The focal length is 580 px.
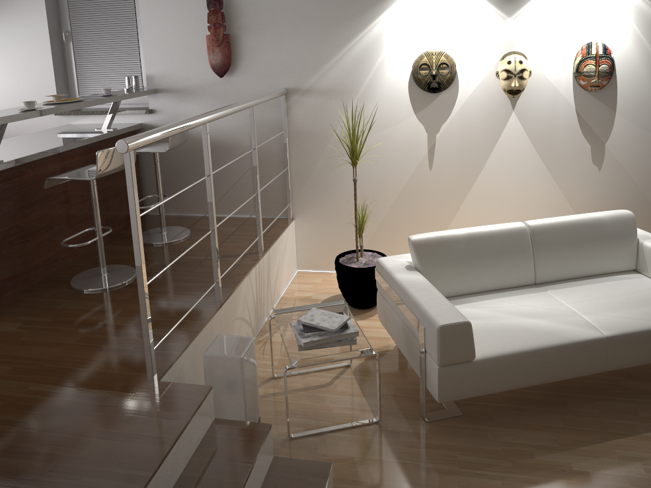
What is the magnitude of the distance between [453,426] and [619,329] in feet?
3.12

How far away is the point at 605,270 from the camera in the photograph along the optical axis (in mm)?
3550

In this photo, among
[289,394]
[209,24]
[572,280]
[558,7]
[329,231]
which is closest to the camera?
[289,394]

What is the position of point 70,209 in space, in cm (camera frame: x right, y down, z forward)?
(-172, -24, 392)

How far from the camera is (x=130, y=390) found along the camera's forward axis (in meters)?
2.54

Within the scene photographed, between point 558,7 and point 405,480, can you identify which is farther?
point 558,7

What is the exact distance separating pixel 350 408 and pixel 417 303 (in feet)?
2.19

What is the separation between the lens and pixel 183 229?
449 centimetres

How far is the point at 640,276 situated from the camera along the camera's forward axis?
3.52 m

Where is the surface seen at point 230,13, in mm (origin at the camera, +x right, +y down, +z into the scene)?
(-728, -1756, 4229)

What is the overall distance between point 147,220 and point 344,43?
85.2 inches

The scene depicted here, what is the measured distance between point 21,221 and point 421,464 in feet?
8.52

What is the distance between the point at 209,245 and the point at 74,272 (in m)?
0.89

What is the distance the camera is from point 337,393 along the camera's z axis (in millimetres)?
3253

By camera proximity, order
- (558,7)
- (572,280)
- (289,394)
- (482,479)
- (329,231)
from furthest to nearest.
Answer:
(329,231) → (558,7) → (572,280) → (289,394) → (482,479)

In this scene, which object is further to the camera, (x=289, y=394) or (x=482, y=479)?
(x=289, y=394)

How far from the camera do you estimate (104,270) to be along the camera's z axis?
3.65 metres

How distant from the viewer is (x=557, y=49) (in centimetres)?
387

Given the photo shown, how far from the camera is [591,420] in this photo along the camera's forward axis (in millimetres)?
2962

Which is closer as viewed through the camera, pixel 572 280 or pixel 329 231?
pixel 572 280

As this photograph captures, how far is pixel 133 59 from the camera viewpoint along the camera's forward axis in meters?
4.66

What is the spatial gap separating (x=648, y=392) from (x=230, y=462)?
217cm

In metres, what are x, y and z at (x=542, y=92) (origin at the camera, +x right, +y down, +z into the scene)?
(1.54, -1.06, 3.99)
